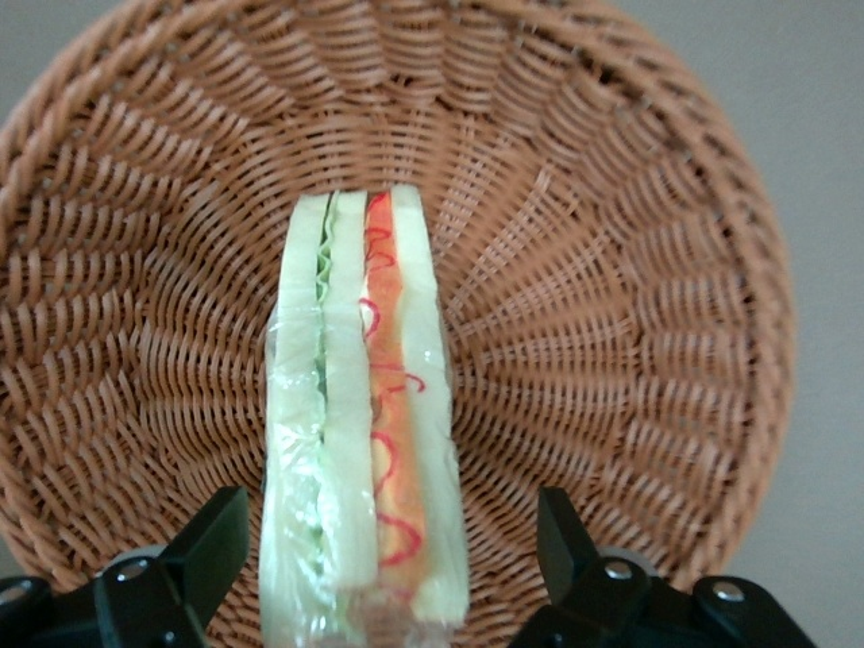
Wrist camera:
<question>What advance is still needed to bring the fingertips level with the basket weave at (608,269)?</question>
<answer>0.066 m</answer>
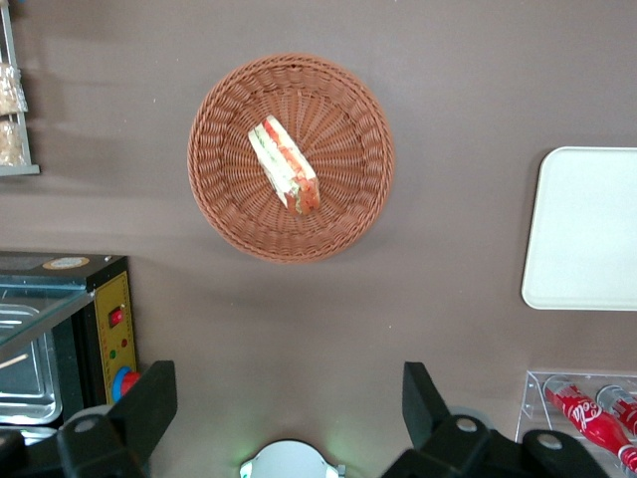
<question>What advance is still needed to bring the fingertips level with the sandwich?</question>
<answer>0.358 m</answer>
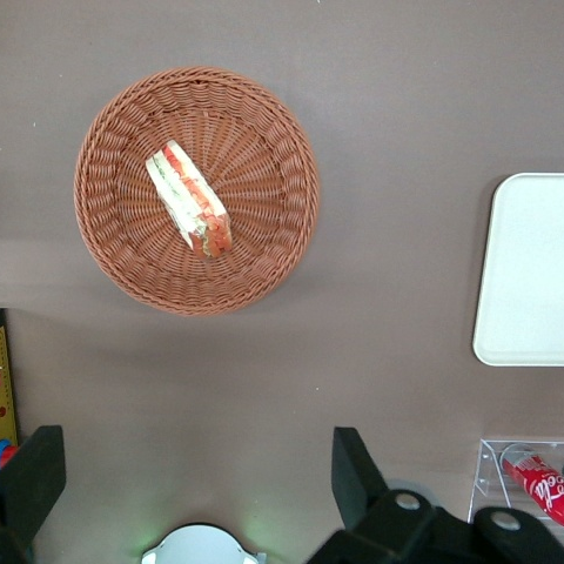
<question>What advance is still needed to bring the fingertips level with the sandwich?</question>
<answer>0.334 m</answer>
